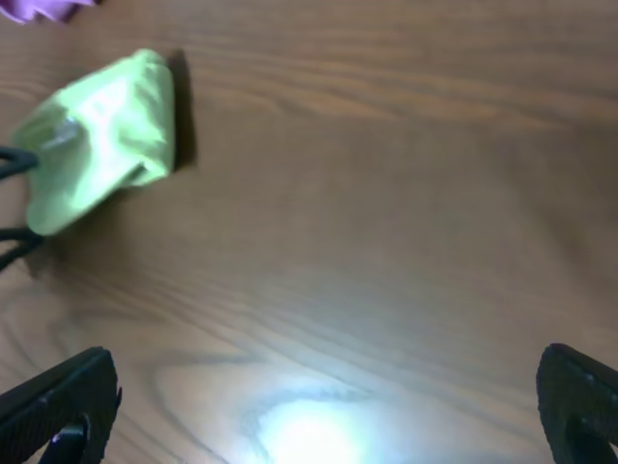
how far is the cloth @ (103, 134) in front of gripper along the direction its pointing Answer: 0.276 m
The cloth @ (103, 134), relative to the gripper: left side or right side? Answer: Left
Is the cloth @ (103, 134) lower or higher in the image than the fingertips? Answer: Higher
